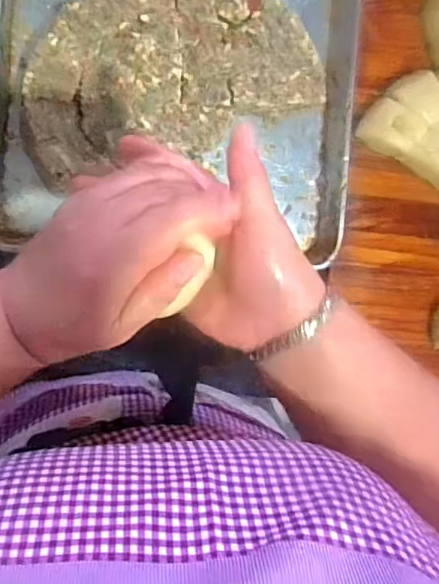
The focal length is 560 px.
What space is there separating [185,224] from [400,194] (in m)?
0.476

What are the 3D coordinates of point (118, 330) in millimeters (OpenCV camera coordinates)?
(-55, 19, 294)

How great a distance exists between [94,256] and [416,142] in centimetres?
46.4

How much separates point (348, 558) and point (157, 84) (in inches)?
19.25

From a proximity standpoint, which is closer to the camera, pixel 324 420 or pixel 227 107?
pixel 324 420

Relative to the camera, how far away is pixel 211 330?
359 millimetres

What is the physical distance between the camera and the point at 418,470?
327 mm

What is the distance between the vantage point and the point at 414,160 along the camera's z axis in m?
0.632

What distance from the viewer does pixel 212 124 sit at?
1.931 feet

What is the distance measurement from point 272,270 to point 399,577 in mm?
157

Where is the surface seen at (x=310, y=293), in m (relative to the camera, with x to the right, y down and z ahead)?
(0.051, -0.002, 0.333)

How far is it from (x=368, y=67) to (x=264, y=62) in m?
0.135

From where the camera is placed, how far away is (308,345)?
0.337 m

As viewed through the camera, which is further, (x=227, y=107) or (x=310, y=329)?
(x=227, y=107)

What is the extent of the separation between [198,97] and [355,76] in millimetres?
184

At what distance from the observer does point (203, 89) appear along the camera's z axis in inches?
23.27

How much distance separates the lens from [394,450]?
32.8cm

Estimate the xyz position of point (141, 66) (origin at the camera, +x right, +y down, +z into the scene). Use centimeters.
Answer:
(-8.5, -24.5, 57.2)

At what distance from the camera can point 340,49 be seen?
2.110 ft

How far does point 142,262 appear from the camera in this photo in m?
0.276
